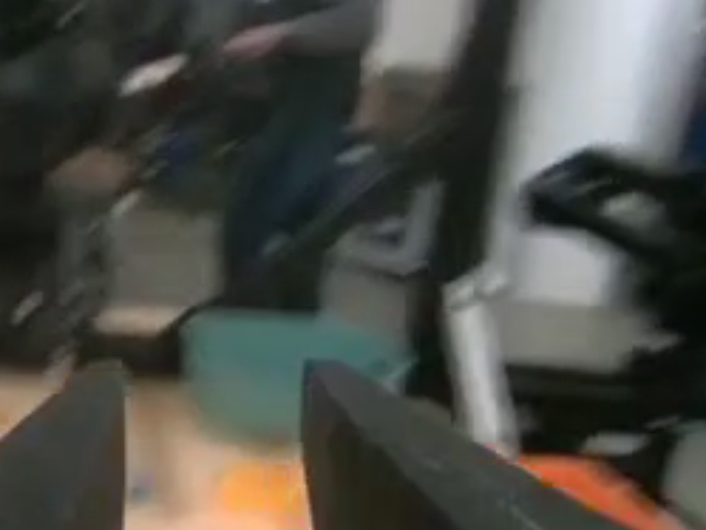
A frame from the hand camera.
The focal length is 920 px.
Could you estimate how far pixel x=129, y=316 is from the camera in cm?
76.4 cm

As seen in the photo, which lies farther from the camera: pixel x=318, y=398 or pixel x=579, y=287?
Pixel x=579, y=287

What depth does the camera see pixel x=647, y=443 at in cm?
87.3 cm

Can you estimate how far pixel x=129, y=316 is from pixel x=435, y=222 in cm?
26.5 cm

